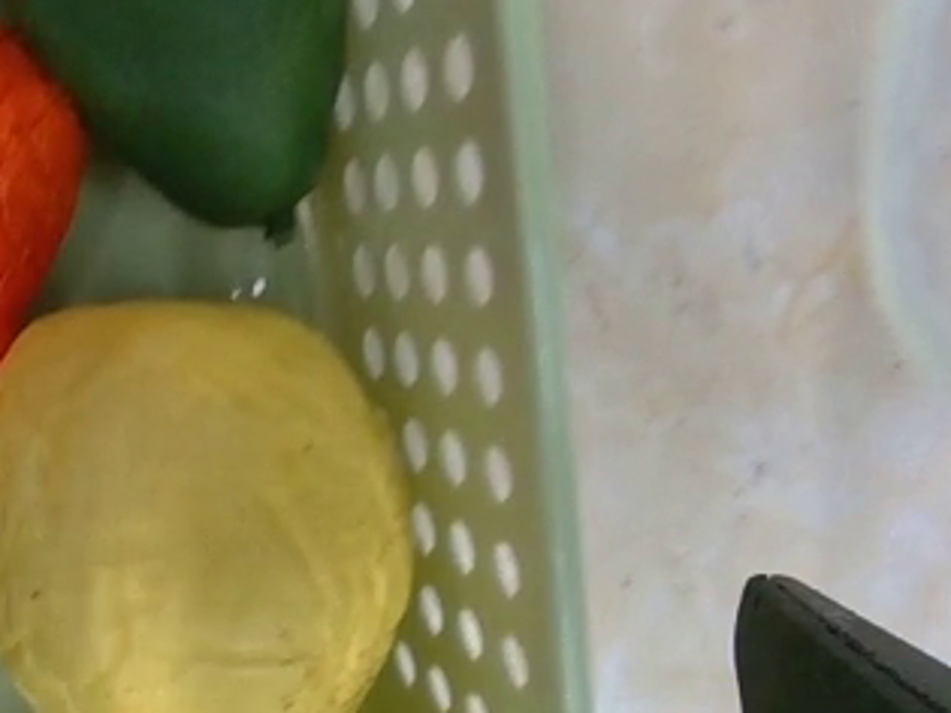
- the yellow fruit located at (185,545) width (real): 7.5 centimeters
